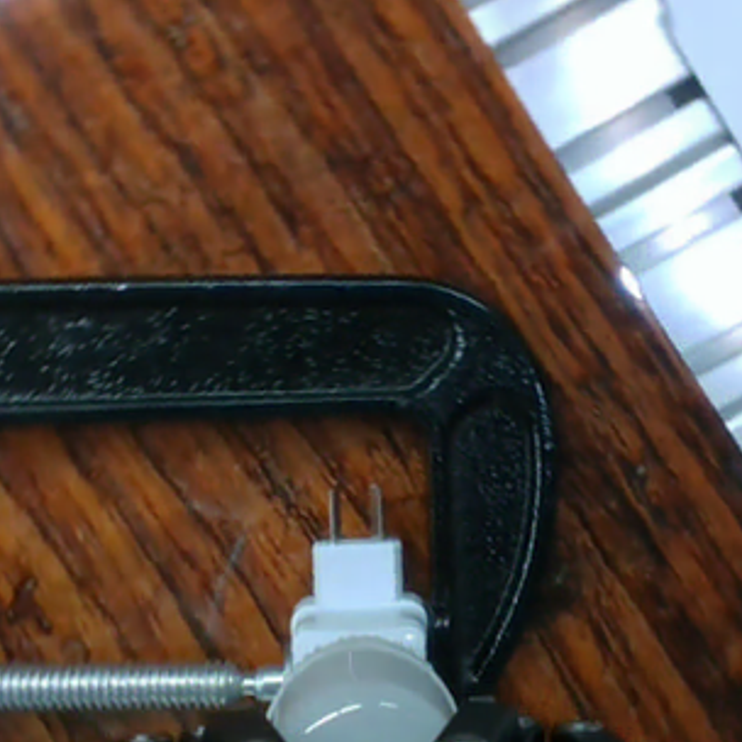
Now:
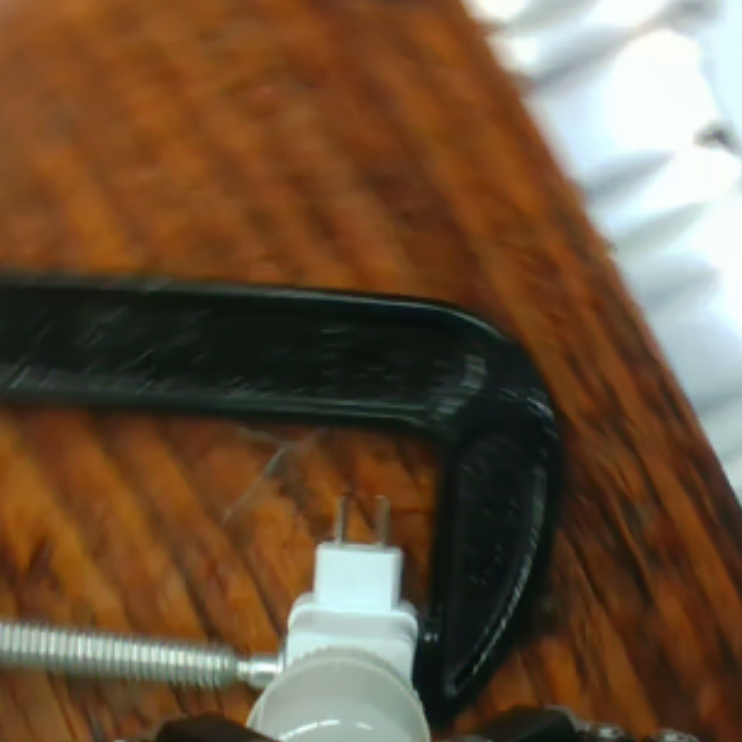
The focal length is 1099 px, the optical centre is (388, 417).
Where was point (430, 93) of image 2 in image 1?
[388, 69]
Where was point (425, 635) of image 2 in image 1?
[436, 622]
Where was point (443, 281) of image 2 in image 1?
[418, 258]
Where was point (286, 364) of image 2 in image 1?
[266, 356]
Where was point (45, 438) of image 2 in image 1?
[17, 461]
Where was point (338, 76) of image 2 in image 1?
[292, 61]
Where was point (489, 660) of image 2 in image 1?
[505, 640]
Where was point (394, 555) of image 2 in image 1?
[393, 545]
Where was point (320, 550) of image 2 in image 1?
[316, 549]
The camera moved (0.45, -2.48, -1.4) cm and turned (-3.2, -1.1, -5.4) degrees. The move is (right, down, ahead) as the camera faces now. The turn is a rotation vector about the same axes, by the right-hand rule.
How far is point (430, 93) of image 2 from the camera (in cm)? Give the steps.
In image 1: (388, 69)
Lens distortion: small
With the camera's turn undone = (388, 69) rotated by (3.2, 1.1, 5.4) degrees = (446, 3)
Disparity in y = 3 − 93 = -90 px
Pixels from centre = 3 − 417 = -414 px
Depth = (focal length × move down − pixels from centre × move ahead) / disparity = (1099 × (-2.48) − (-414) × (-1.4)) / (-90) = (-2725.52 − 579.6) / (-90) = -3305.12 / (-90) = 36.7 cm
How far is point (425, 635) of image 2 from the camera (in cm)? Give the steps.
In image 1: (436, 622)
Lens distortion: small
With the camera's turn undone = (436, 622) rotated by (3.2, 1.1, 5.4) degrees = (440, 564)
Disparity in y = 564 − 635 = -71 px
Pixels from centre = 564 − 417 = 147 px
Depth = (focal length × move down − pixels from centre × move ahead) / disparity = (1099 × (-2.48) − 147 × (-1.4)) / (-71) = (-2725.52 − (-205.8)) / (-71) = -2519.72 / (-71) = 35.5 cm
